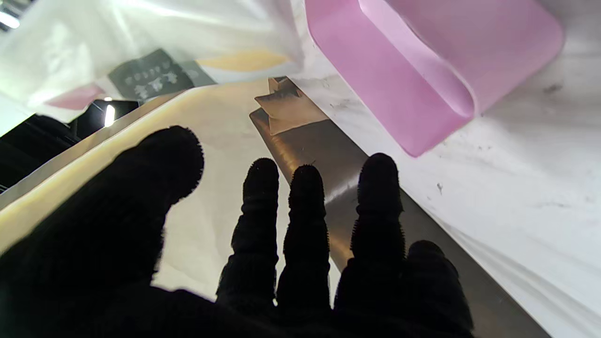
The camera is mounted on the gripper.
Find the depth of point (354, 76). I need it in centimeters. 24.5 centimeters.
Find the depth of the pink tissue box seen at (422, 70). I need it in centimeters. 23.0 centimeters.
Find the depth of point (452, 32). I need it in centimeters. 12.2 centimeters.
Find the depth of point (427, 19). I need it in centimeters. 12.5 centimeters.
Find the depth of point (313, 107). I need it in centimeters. 70.5 centimeters.
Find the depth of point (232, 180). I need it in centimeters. 61.5 centimeters.
